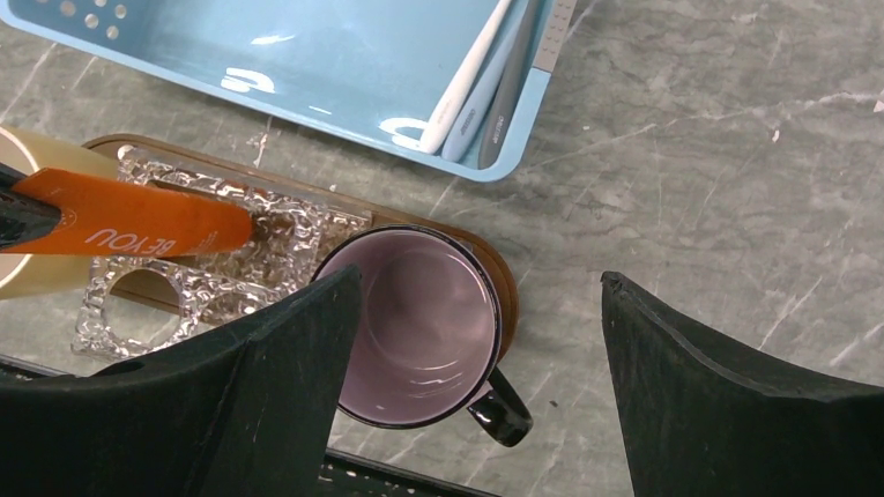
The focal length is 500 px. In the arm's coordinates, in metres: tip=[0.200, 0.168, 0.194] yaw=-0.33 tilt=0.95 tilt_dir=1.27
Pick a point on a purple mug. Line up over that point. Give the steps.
Purple mug: at (421, 375)
Going straight down, the gripper lands at: (492, 273)
Gap right in the picture ≈ -0.046 m
Gap up in the picture ≈ -0.059 m
Picture right, in the arm's axes = (cos(yaw), sin(yaw)) = (cos(-0.33), sin(-0.33)) = (0.946, -0.324)
Picture up, in the arm's axes = (-sin(yaw), cos(yaw)) = (0.324, 0.946)
Move = gap right * picture right + gap up * picture up = -0.046 * (0.946, -0.324) + (-0.059) * (0.324, 0.946) = (-0.063, -0.041) m
Goal = tip + move = (0.200, 0.168) + (-0.063, -0.041) = (0.137, 0.127) m
Distance to move = sqrt((-0.063)^2 + (-0.041)^2) = 0.075 m
Already lined up (within 0.02 m)? 0.075 >= 0.02, so no
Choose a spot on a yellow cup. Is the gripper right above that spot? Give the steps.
Yellow cup: at (32, 274)
Going straight down, the gripper lands at: (492, 273)
Gap right in the picture ≈ -0.200 m
Gap up in the picture ≈ 0.000 m
Picture right, in the arm's axes = (cos(yaw), sin(yaw)) = (cos(-0.33), sin(-0.33)) = (0.946, -0.324)
Picture up, in the arm's axes = (-sin(yaw), cos(yaw)) = (0.324, 0.946)
Move = gap right * picture right + gap up * picture up = -0.200 * (0.946, -0.324) + 0.000 * (0.324, 0.946) = (-0.189, 0.065) m
Goal = tip + move = (0.200, 0.168) + (-0.189, 0.065) = (0.011, 0.233) m
Distance to move = sqrt((-0.189)^2 + 0.065^2) = 0.200 m
Lined up (within 0.02 m)? 0.200 >= 0.02, so no
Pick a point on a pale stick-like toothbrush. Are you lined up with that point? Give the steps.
Pale stick-like toothbrush: at (452, 101)
Going straight down, the gripper lands at: (492, 273)
Gap right in the picture ≈ -0.033 m
Gap up in the picture ≈ 0.110 m
Picture right, in the arm's axes = (cos(yaw), sin(yaw)) = (cos(-0.33), sin(-0.33)) = (0.946, -0.324)
Picture up, in the arm's axes = (-sin(yaw), cos(yaw)) = (0.324, 0.946)
Move = gap right * picture right + gap up * picture up = -0.033 * (0.946, -0.324) + 0.110 * (0.324, 0.946) = (0.004, 0.115) m
Goal = tip + move = (0.200, 0.168) + (0.004, 0.115) = (0.204, 0.283) m
Distance to move = sqrt(0.004^2 + 0.115^2) = 0.115 m
Lined up (within 0.02 m)? 0.115 >= 0.02, so no
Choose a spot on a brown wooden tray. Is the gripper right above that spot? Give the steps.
Brown wooden tray: at (146, 289)
Going straight down, the gripper lands at: (492, 273)
Gap right in the picture ≈ -0.221 m
Gap up in the picture ≈ -0.012 m
Picture right, in the arm's axes = (cos(yaw), sin(yaw)) = (cos(-0.33), sin(-0.33)) = (0.946, -0.324)
Picture up, in the arm's axes = (-sin(yaw), cos(yaw)) = (0.324, 0.946)
Move = gap right * picture right + gap up * picture up = -0.221 * (0.946, -0.324) + (-0.012) * (0.324, 0.946) = (-0.213, 0.060) m
Goal = tip + move = (0.200, 0.168) + (-0.213, 0.060) = (-0.013, 0.228) m
Distance to move = sqrt((-0.213)^2 + 0.060^2) = 0.221 m
Lined up (within 0.02 m)? 0.221 >= 0.02, so no
